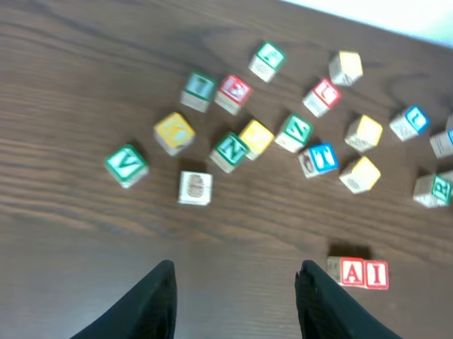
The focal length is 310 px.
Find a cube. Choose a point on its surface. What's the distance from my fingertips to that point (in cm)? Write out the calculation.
Where the fingertips would meet: pixel (230, 278), depth ≈ 9.5 cm
Cube: pixel (125, 165), depth ≈ 30.5 cm
Forward = object depth - fingertip depth = 30.5 - 9.5 = 21.0 cm
Right of the fingertips ≈ -10.6 cm
Down from the fingertips ≈ -3.8 cm
Total distance = sqrt(forward^2 + right^2 + down^2) = sqrt(21.0^2 + (-10.6)^2 + (-3.8)^2) = 23.8 cm
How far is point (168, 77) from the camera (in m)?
0.372
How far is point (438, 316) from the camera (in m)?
0.380
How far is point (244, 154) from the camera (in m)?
0.337
